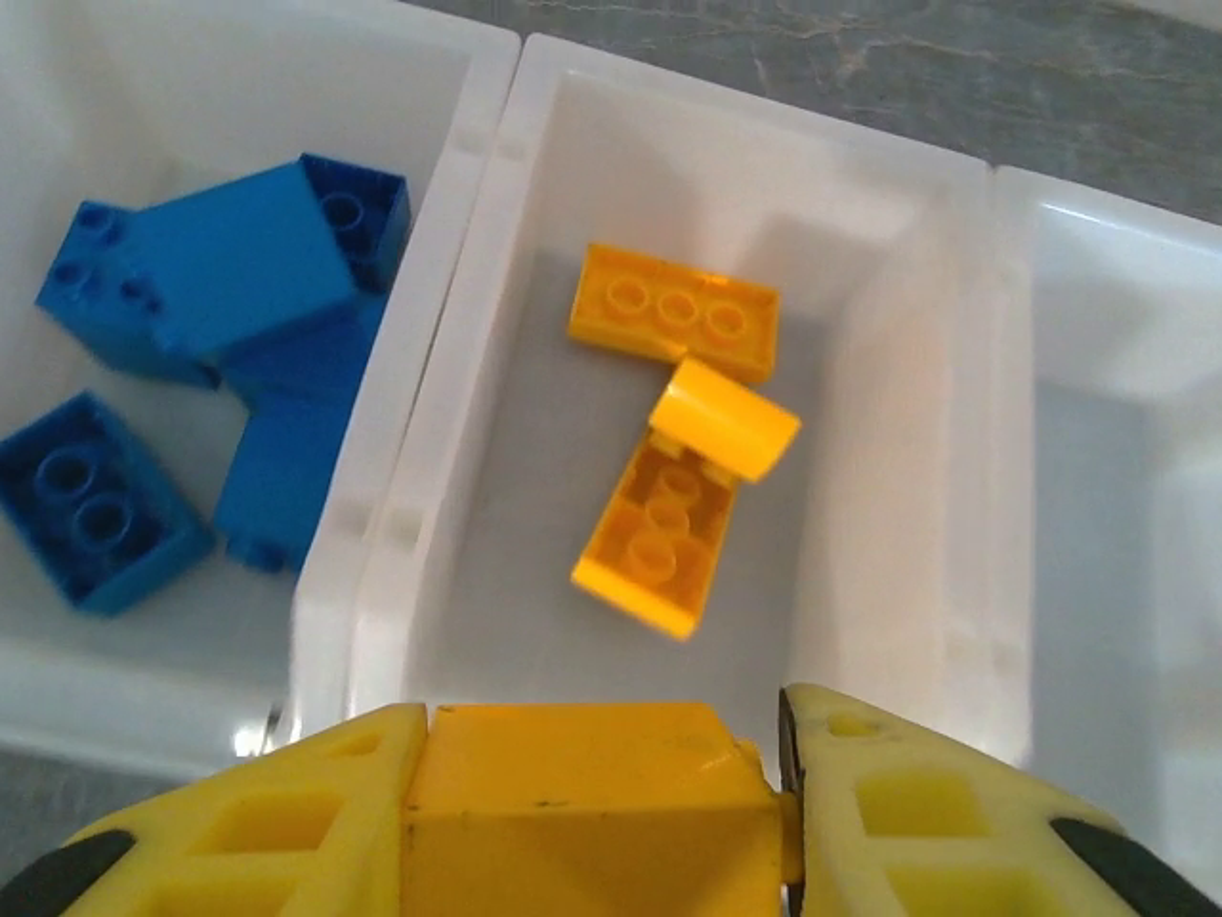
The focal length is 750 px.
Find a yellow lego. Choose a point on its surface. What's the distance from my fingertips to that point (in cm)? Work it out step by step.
Where the fingertips would meet: pixel (611, 738), depth ≈ 9.4 cm
Yellow lego: pixel (638, 304), depth ≈ 23.5 cm
Forward = object depth - fingertip depth = 23.5 - 9.4 = 14.1 cm
Right of the fingertips ≈ 1.0 cm
Down from the fingertips ≈ -8.3 cm
Total distance = √(forward² + right² + down²) = √(14.1² + 1.0² + (-8.3)²) = 16.4 cm
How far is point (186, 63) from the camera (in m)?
0.194
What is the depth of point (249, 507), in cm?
18.0
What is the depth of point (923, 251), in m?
0.194
